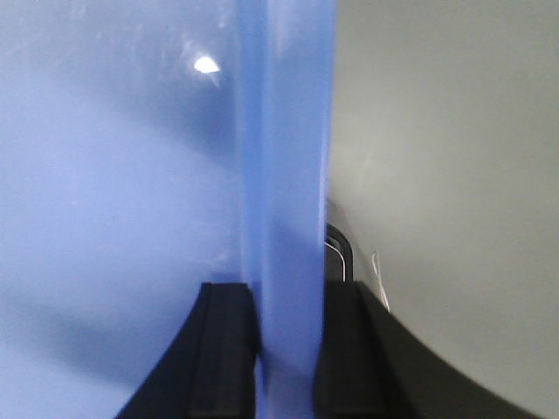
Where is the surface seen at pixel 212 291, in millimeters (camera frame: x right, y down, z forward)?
(-16, 24, 106)

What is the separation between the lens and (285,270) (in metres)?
0.10

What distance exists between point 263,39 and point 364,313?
7.1 centimetres

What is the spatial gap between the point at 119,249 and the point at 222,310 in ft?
0.23

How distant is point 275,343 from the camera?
96 millimetres

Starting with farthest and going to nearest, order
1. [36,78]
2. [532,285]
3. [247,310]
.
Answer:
[532,285] → [36,78] → [247,310]

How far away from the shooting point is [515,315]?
978mm

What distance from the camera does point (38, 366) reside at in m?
0.16

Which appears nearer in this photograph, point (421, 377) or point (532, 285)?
point (421, 377)

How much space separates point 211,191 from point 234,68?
42 millimetres

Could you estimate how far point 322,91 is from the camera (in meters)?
0.10

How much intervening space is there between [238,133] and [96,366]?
10.1cm

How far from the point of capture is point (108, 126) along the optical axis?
0.15 m

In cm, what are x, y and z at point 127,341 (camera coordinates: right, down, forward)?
(-5.6, 5.4, 16.0)

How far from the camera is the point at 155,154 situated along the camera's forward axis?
0.486ft

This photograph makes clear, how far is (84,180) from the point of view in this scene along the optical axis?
15.0 centimetres

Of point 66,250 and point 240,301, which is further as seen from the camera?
point 66,250

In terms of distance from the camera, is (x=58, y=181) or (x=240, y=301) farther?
(x=58, y=181)

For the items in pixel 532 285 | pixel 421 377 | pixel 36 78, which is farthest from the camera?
pixel 532 285

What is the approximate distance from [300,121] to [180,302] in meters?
0.09

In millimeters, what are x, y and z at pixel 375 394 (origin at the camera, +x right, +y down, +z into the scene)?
(17, 36, 77)

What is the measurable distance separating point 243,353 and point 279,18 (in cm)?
7.0

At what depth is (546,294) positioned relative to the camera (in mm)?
990
